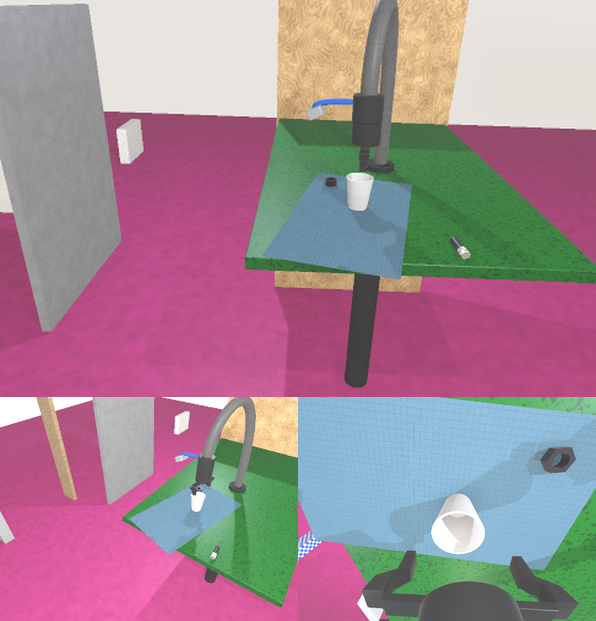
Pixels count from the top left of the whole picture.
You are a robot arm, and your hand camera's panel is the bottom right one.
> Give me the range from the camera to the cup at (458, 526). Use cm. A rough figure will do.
About 24 centimetres
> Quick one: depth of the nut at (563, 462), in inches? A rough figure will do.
About 8 inches
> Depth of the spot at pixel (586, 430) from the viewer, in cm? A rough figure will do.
About 19 centimetres
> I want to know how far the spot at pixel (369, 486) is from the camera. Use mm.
About 247 millimetres
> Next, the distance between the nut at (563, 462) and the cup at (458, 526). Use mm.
About 178 millimetres
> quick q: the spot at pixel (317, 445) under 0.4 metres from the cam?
Yep
